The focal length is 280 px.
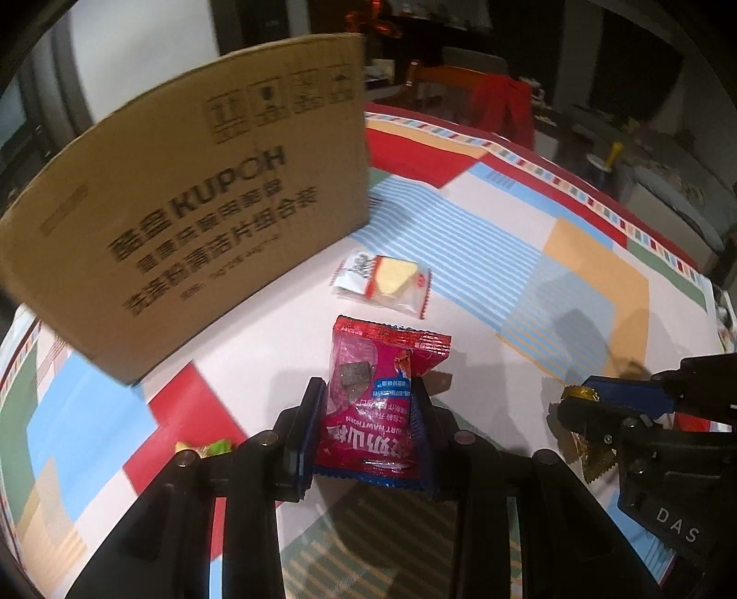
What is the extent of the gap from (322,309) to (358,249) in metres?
0.057

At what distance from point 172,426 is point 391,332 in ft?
0.473

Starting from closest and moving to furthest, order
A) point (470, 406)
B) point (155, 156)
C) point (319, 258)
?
point (155, 156)
point (470, 406)
point (319, 258)

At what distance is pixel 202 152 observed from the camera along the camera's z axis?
0.320ft

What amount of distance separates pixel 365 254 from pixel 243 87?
0.133m

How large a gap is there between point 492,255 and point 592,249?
4.84 inches

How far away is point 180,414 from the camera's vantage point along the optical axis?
0.456 feet

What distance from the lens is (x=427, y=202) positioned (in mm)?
235

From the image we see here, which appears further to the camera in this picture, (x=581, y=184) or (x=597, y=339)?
(x=581, y=184)

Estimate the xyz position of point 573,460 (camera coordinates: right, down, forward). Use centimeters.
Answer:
(11.9, 8.4, 11.3)

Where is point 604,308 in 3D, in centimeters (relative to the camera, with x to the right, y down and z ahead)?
(19.2, -0.4, 16.8)

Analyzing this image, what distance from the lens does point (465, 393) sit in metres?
0.144

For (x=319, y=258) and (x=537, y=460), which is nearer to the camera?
(x=537, y=460)

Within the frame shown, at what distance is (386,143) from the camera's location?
0.318 metres

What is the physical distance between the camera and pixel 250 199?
0.134 metres

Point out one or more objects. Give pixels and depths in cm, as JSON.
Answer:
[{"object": "red hawthorn packet", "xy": [373, 391], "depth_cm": 9.8}]

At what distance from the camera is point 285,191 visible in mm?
146

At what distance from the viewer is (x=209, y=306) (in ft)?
0.532
